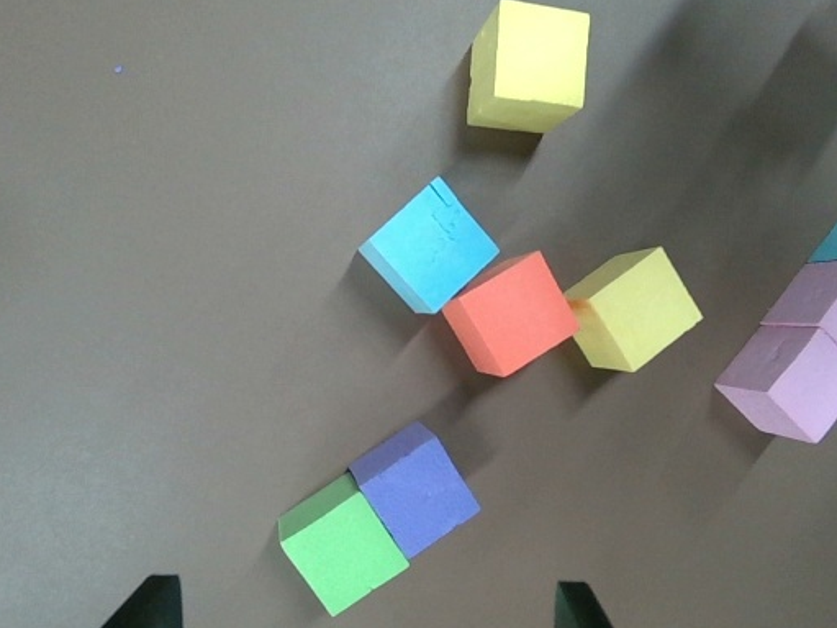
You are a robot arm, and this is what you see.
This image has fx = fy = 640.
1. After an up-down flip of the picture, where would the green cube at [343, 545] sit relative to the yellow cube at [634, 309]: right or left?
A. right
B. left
B
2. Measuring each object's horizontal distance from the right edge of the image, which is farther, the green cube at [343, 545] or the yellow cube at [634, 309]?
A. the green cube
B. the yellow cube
A
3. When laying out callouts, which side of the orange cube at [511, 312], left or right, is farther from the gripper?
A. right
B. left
A
